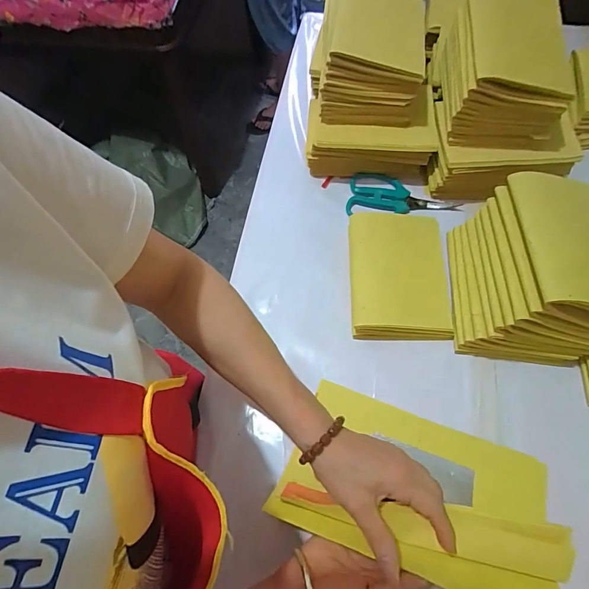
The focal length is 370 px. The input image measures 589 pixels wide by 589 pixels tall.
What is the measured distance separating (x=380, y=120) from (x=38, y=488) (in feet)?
1.69

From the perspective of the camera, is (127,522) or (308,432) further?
(308,432)

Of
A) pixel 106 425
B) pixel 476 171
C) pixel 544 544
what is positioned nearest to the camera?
pixel 106 425

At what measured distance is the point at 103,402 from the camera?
0.17m

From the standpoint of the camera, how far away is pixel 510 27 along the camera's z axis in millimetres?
487

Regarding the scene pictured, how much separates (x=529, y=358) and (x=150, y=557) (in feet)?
1.34

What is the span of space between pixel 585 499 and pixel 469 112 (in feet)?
1.43

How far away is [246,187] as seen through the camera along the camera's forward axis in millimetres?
1729

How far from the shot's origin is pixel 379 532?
281mm

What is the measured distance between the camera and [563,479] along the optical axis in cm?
39.6

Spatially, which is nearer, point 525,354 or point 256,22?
point 525,354

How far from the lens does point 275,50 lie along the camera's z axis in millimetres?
1668

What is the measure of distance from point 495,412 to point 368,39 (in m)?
0.57

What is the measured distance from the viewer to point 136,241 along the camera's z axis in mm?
248

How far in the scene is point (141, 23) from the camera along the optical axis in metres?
1.04

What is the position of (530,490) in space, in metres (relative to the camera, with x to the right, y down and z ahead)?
(0.223, 0.186, 0.354)

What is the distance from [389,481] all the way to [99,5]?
1319 mm

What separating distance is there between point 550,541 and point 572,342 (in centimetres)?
19.3

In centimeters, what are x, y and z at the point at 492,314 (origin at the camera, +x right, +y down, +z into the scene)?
(20.3, 2.0, 38.3)

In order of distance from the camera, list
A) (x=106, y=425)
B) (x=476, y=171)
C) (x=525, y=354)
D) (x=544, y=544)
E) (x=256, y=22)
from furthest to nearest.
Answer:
1. (x=256, y=22)
2. (x=476, y=171)
3. (x=525, y=354)
4. (x=544, y=544)
5. (x=106, y=425)

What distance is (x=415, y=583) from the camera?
0.28m

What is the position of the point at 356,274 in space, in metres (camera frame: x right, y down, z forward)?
(0.074, -0.024, 0.447)

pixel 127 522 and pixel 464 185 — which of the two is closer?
pixel 127 522
